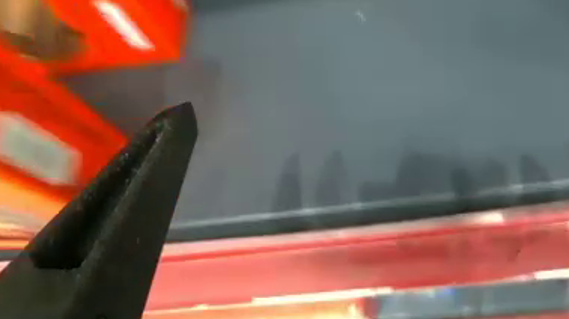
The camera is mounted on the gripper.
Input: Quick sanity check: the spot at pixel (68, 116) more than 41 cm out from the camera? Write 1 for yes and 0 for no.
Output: 0
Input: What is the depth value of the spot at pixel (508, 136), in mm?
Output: 210 mm
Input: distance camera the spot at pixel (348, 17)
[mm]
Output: 263 mm
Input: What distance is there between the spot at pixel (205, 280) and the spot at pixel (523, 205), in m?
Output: 0.151 m
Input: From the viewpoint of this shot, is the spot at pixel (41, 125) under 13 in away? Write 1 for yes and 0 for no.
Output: 1
